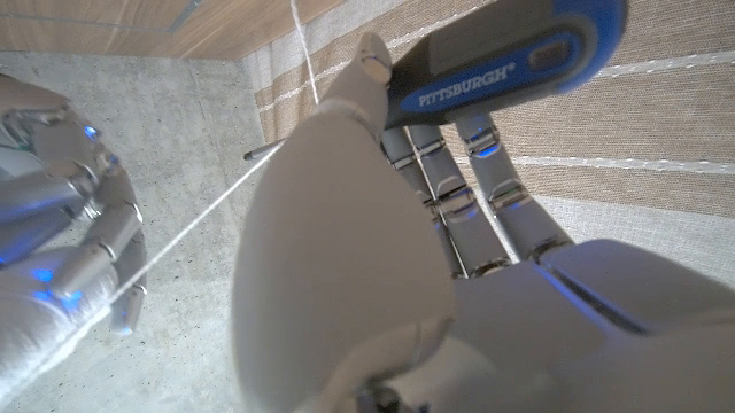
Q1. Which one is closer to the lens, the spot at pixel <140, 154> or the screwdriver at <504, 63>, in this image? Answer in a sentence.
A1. Comparing the spot at pixel <140, 154> and the screwdriver at <504, 63>, the smaller distance from the camera belongs to the screwdriver at <504, 63>.

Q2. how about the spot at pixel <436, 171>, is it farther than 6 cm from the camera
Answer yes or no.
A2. yes

